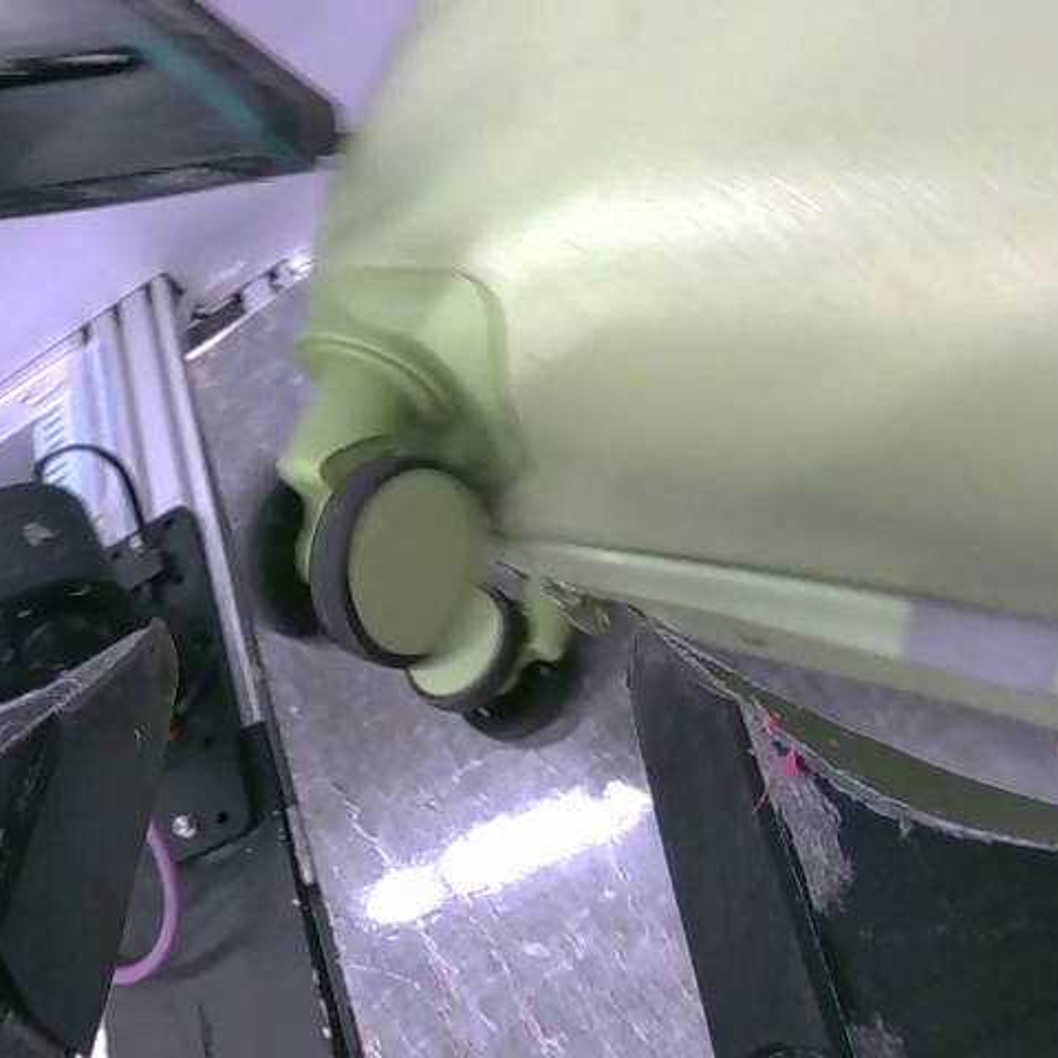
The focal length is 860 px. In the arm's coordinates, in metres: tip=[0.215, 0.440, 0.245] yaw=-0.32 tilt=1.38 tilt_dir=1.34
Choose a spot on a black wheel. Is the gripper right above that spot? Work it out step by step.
Black wheel: pixel (400, 534)
Where the gripper would land: (656, 840)
Offset right in the picture ≈ -0.020 m
Offset up in the picture ≈ 0.049 m
Picture right, in the arm's axes = (cos(yaw), sin(yaw)) = (cos(-0.32), sin(-0.32)) = (0.949, -0.315)
Picture up, in the arm's axes = (-sin(yaw), cos(yaw)) = (0.315, 0.949)
Move = offset right × picture right + offset up × picture up = -0.020 × (0.949, -0.315) + 0.049 × (0.315, 0.949) = (-0.004, 0.053) m
New position = tip + move = (0.215, 0.440) + (-0.004, 0.053) = (0.211, 0.493) m
Distance to move = √((-0.004)² + 0.053²) = 0.053 m
Lined up (within 0.02 m)? 0.053 ≥ 0.02, so no
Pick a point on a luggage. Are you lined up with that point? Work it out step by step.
Luggage: pixel (717, 320)
Where the gripper would land: (656, 840)
Offset right in the picture ≈ 0.061 m
Offset up in the picture ≈ 0.060 m
Picture right, in the arm's axes = (cos(yaw), sin(yaw)) = (cos(-0.32), sin(-0.32)) = (0.949, -0.315)
Picture up, in the arm's axes = (-sin(yaw), cos(yaw)) = (0.315, 0.949)
Move = offset right × picture right + offset up × picture up = 0.061 × (0.949, -0.315) + 0.060 × (0.315, 0.949) = (0.077, 0.038) m
New position = tip + move = (0.215, 0.440) + (0.077, 0.038) = (0.292, 0.478) m
Distance to move = √(0.077² + 0.038²) = 0.086 m
Lined up (within 0.02 m)? 0.086 ≥ 0.02, so no
